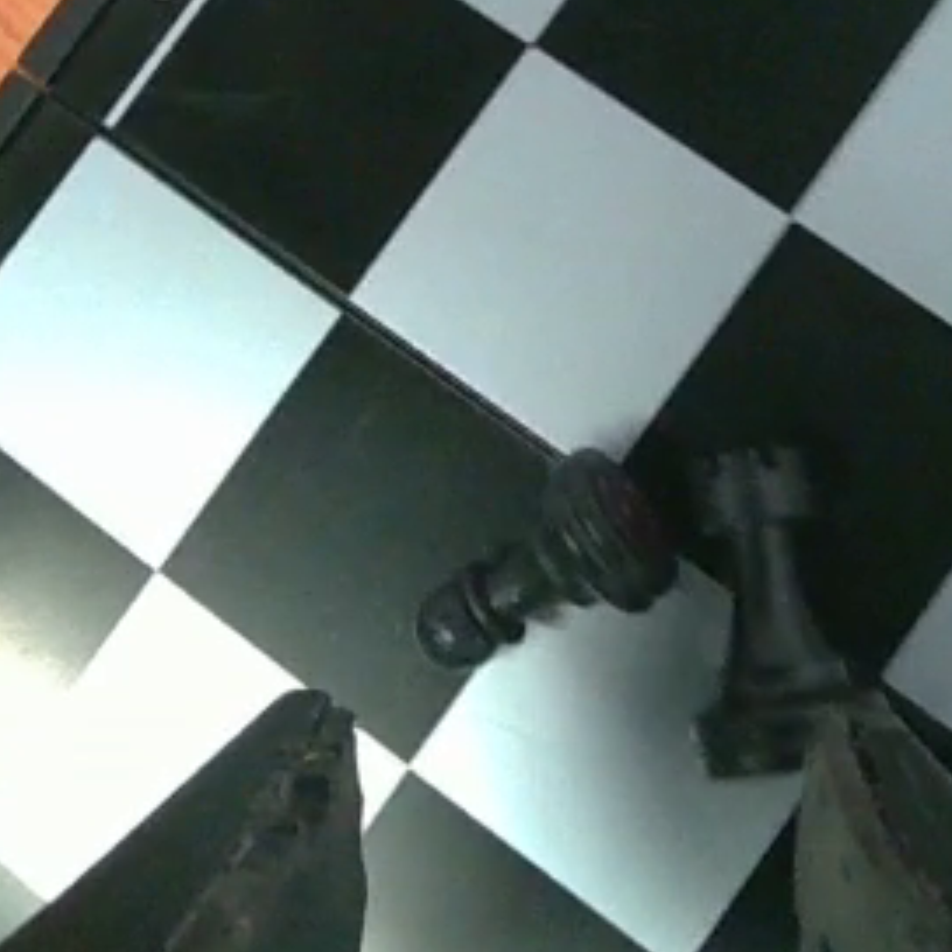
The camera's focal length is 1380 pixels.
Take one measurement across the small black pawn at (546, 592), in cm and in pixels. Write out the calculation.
Physical size ~ 2.3 cm
Edges: (473, 666), (641, 497)
Apparent size = sqrt((641 - 473)**2 + (666 - 497)**2) = 238 px
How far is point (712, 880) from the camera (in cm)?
12.7
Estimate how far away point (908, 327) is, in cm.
13.2
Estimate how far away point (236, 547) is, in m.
0.135
